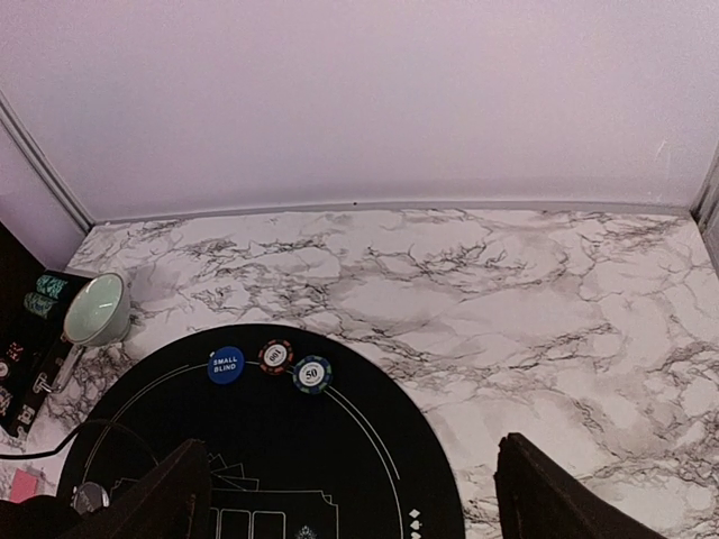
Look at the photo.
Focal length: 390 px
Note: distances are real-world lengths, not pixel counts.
The Euclidean distance from the point at (83, 99) to the point at (537, 219) measures 73 cm.
The direct distance between the point at (681, 359) and the point at (35, 210) works out to 111 cm.
In the comparison between the point at (157, 502) and the point at (316, 371), the closer to the camera is the point at (157, 502).
Comparing the point at (35, 210) and the point at (681, 359), the smaller distance from the camera belongs to the point at (681, 359).
Relative to the camera, the point at (83, 99) sits at a depth of 51 cm.
